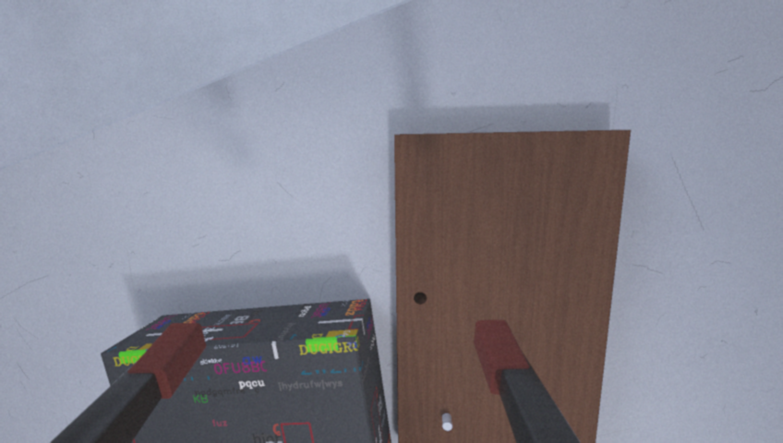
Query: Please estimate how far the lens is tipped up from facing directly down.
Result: 13 degrees
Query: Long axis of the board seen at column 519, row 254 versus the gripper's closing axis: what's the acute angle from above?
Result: 89 degrees
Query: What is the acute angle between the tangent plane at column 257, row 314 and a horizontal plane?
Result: 90 degrees
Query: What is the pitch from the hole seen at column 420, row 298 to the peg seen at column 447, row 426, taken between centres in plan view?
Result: 2.6 inches
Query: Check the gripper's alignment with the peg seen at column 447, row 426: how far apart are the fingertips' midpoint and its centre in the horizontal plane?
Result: 3.7 inches
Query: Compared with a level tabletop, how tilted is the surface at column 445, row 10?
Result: 0 degrees
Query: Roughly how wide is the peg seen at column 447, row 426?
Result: 0.2 inches
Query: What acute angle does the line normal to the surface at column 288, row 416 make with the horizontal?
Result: 90 degrees
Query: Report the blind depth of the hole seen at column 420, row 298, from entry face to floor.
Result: 0.5 inches
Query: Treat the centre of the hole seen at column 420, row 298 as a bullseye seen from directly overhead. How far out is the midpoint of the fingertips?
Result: 1.2 inches
